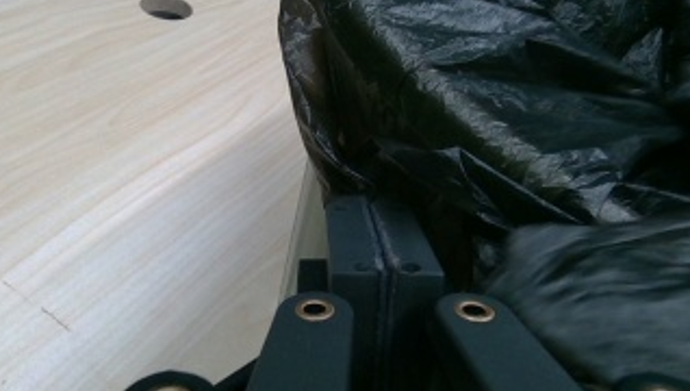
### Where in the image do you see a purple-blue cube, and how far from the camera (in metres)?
I don't see the purple-blue cube anywhere in the frame.

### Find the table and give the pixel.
(59, 159)

